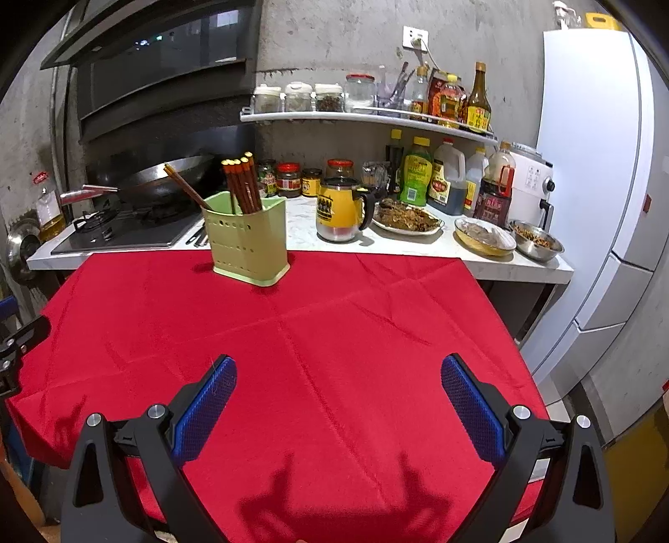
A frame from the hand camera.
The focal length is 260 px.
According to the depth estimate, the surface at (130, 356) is 274mm from the camera.
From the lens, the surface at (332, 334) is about 347mm away.
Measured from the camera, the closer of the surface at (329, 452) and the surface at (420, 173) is the surface at (329, 452).
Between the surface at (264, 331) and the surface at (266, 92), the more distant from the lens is the surface at (266, 92).
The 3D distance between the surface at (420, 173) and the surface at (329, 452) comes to 811mm.
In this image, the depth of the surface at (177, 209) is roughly 661mm.
